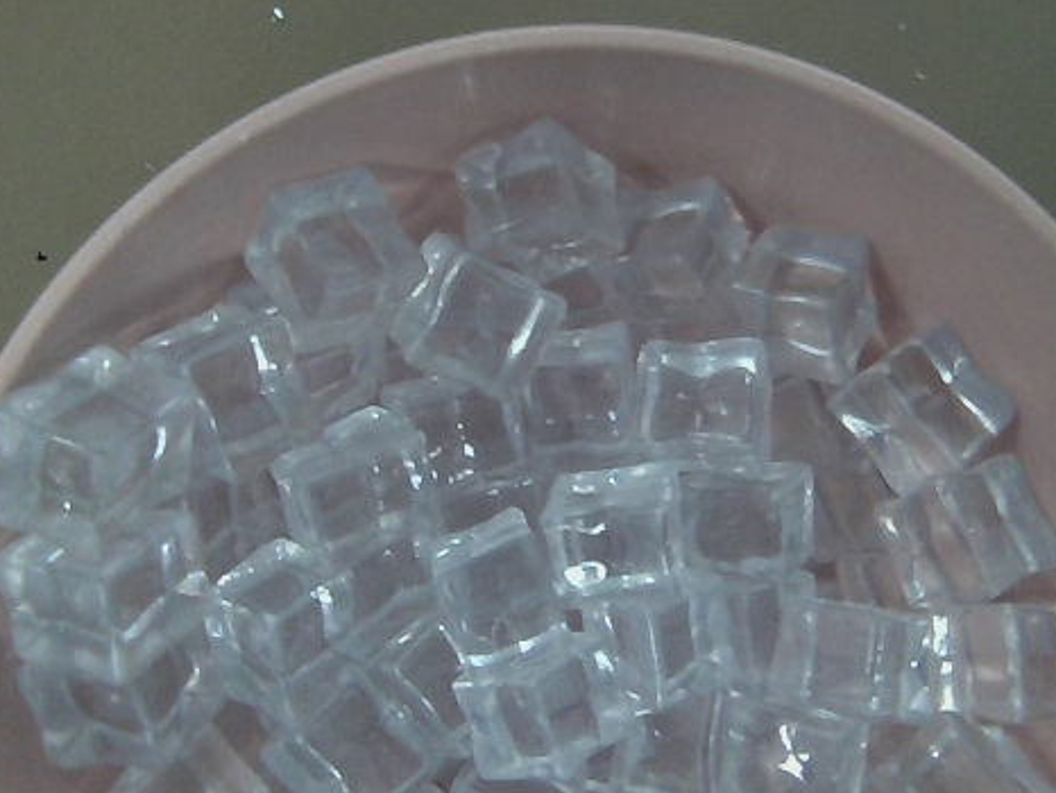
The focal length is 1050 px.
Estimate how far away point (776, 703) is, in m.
0.207
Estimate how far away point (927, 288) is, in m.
0.221
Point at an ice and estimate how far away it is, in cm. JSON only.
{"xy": [918, 408], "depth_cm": 21.7}
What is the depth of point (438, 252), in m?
0.203
